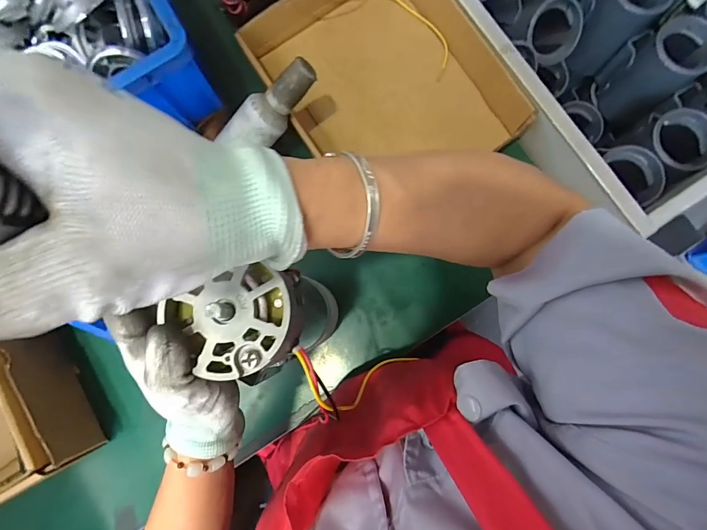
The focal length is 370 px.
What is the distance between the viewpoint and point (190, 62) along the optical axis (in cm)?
38.3

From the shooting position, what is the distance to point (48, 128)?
0.321 ft

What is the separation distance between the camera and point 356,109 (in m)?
0.496

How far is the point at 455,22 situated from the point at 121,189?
0.501m

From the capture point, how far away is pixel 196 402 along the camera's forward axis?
22.3 cm

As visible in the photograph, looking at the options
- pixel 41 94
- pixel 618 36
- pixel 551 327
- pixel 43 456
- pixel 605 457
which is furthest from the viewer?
pixel 618 36

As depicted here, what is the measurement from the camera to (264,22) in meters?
0.474

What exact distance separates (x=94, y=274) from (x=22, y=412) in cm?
40.6

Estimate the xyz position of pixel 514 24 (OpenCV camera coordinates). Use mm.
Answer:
(238, -352, 544)

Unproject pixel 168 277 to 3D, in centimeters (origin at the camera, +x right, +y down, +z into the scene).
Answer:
(-6.0, 0.4, 12.1)

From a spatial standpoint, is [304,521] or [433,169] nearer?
[433,169]

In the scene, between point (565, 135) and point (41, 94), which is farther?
point (565, 135)

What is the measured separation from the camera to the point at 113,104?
0.112 meters

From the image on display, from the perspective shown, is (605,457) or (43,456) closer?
(605,457)

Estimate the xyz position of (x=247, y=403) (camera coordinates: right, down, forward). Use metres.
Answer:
(-0.131, 0.175, 0.456)

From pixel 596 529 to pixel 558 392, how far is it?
0.214 feet

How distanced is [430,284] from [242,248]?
0.347m

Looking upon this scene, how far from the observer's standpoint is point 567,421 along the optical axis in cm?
18.4

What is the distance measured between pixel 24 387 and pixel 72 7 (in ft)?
1.275

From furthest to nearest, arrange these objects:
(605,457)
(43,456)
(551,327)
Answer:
(43,456)
(551,327)
(605,457)

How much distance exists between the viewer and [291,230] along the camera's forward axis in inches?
5.65

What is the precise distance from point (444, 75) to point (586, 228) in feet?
1.181

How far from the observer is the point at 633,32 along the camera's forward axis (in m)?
0.515
